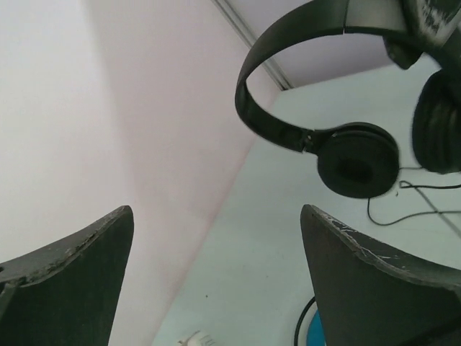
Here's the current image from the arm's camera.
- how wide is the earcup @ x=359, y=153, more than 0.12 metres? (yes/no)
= no
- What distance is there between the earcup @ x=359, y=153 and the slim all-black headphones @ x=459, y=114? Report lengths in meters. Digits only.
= 0.076
